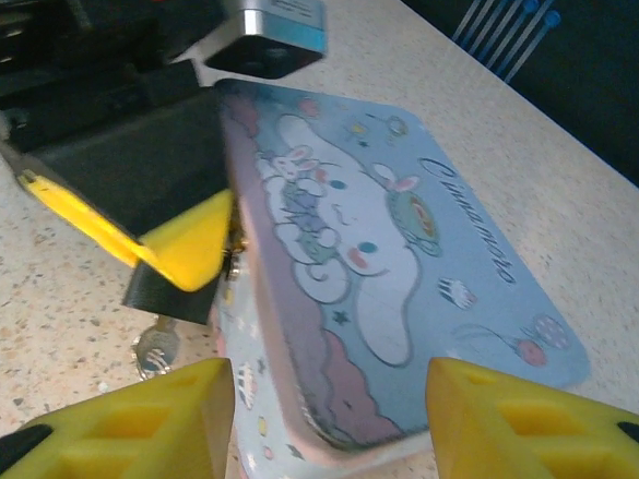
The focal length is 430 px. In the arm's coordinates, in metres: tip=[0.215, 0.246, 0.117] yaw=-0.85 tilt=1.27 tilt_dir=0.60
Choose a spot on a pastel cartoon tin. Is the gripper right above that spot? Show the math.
Pastel cartoon tin: pixel (388, 251)
Spot straight below the gripper: (290, 428)
Offset right in the image ≈ 0.035 m
Offset up in the image ≈ 0.069 m
Image right, in the arm's axes = (cos(yaw), sin(yaw)) = (cos(-0.85), sin(-0.85)) = (0.660, -0.751)
Image up, in the arm's axes = (-sin(yaw), cos(yaw)) = (0.751, 0.660)
Move = offset right × image right + offset up × image up = 0.035 × (0.660, -0.751) + 0.069 × (0.751, 0.660) = (0.075, 0.019) m
Target = tip + move = (0.215, 0.246) + (0.075, 0.019) = (0.290, 0.265) m
Distance to move = √(0.075² + 0.019²) = 0.077 m
Lined up (within 0.02 m)? 0.077 ≥ 0.02, so no
